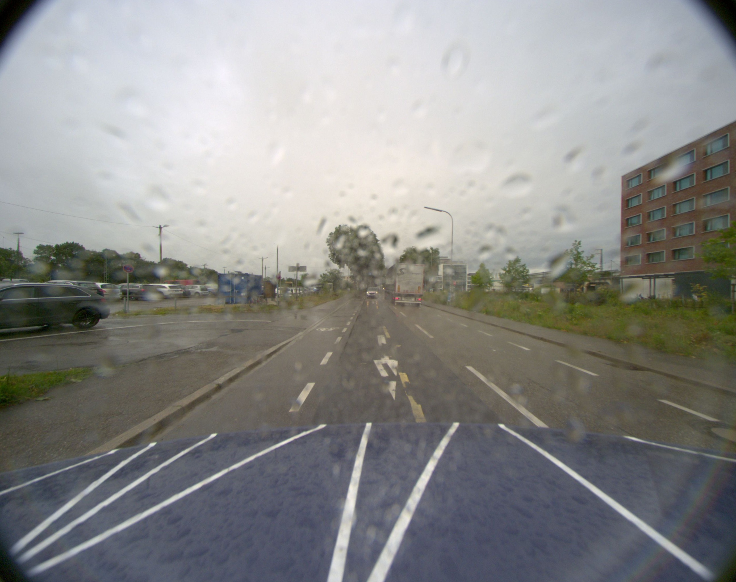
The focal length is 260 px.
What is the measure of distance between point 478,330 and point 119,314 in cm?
1736

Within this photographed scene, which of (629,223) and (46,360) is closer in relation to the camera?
(46,360)

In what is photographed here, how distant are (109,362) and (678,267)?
177 ft

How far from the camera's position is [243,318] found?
45.1 ft

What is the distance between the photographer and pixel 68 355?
593 cm

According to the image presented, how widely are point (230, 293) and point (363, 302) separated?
13.8 metres

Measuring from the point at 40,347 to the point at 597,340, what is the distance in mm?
15834

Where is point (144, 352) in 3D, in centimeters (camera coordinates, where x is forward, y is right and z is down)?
(646, -563, 145)

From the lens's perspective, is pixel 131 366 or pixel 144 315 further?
pixel 144 315

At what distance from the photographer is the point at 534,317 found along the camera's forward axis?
40.9 feet

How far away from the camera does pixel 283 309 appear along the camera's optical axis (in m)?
18.1

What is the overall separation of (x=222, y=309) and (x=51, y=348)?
9.60 metres

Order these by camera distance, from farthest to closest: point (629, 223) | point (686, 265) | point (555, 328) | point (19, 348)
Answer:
point (629, 223) → point (686, 265) → point (555, 328) → point (19, 348)

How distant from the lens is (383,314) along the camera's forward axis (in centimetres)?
1605

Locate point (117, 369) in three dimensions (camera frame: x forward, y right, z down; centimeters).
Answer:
(513, -500, 150)

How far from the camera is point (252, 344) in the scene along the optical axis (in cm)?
777

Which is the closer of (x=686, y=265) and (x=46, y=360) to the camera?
(x=46, y=360)

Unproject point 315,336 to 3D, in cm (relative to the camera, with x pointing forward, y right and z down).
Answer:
(976, -205, 158)

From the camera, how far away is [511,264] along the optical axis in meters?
30.3

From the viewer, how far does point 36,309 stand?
7349 millimetres

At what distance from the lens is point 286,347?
774 cm

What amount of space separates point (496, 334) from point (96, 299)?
46.5ft

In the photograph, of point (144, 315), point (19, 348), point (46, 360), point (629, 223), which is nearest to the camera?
point (46, 360)
